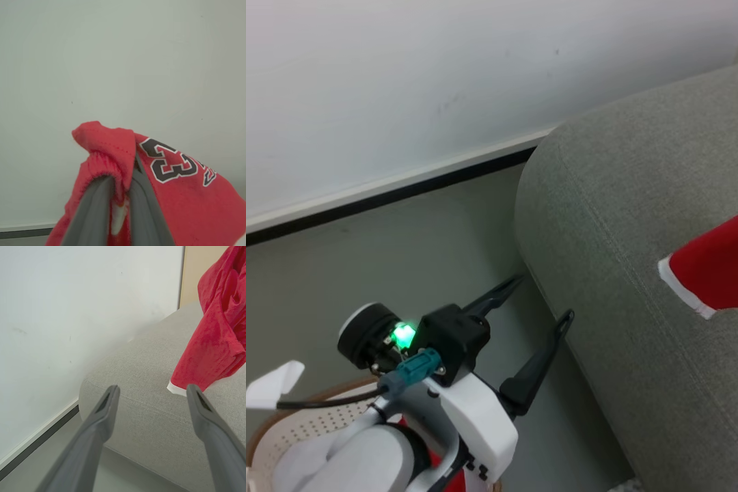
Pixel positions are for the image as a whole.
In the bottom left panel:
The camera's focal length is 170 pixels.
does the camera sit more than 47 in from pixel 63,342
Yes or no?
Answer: no
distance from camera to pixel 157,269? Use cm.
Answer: Pixel 157,269 sits about 109.4 cm away.
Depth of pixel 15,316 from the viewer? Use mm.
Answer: Depth: 531 mm.
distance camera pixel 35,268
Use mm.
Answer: I'd estimate 537 mm.
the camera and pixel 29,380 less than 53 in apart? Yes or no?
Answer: yes
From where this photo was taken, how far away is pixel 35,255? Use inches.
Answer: 20.7 in.
